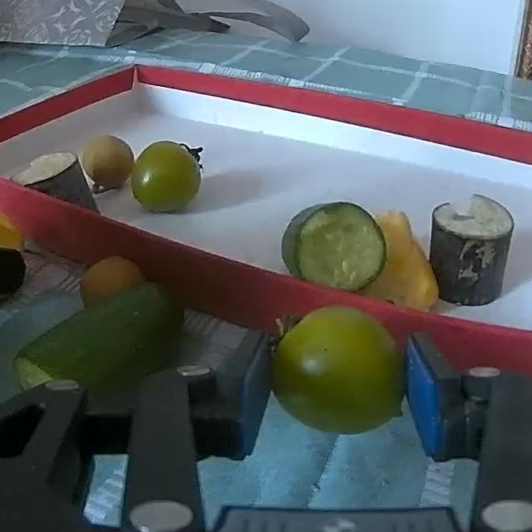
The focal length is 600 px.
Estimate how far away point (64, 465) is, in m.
0.067
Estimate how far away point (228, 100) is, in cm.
41.1
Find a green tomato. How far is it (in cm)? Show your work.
Position in the image: (164, 173)
Endpoints: (166, 141), (166, 212)
Size in pixels = 212 - 141 = 71 px
Real size: about 3.6 cm
Distance = focal length * real size / size in pixels = 600 * 3.6 / 71 = 30.4 cm
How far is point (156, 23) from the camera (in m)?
0.669
